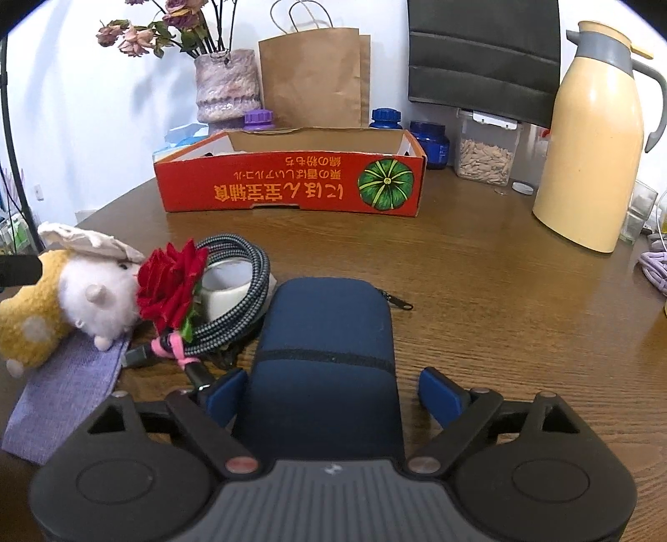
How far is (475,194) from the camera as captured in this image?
0.409m

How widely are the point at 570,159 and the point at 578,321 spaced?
0.701 feet

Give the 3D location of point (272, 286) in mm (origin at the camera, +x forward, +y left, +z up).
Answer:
(197, 40, 10)

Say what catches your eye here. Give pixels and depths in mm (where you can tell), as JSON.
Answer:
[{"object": "pouch", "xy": [329, 346], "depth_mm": 136}, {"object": "white cup", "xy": [222, 287], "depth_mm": 187}, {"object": "box", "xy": [292, 187], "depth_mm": 320}, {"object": "grey-and-black braided cable", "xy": [245, 303]}, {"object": "red rose", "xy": [172, 282], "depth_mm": 150}]

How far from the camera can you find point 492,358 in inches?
6.73

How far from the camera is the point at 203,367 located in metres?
0.159

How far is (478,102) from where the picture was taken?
1.206 ft

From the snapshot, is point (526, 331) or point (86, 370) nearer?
point (86, 370)

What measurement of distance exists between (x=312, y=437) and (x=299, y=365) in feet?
0.112

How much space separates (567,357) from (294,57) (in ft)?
1.960

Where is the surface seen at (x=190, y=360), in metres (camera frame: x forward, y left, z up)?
(0.158, 0.080, -0.033)

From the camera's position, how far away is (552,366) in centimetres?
16.2

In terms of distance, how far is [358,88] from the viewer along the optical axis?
448mm

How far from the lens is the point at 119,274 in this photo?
16.3 centimetres

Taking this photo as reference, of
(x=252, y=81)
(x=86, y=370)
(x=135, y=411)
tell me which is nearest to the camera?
(x=135, y=411)

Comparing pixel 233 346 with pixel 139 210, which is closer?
pixel 233 346

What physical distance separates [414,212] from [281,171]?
0.151m

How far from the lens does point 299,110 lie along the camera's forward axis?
0.489 metres
